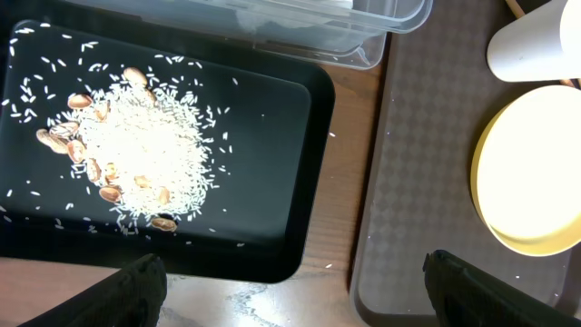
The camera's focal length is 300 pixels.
- To get the yellow plate @ <525, 175> more centred, should the arm rotate the camera a bit left?
- No
- After flipping this image so top swaps with bottom, is the yellow plate @ <525, 175> on the right or left?
- Right
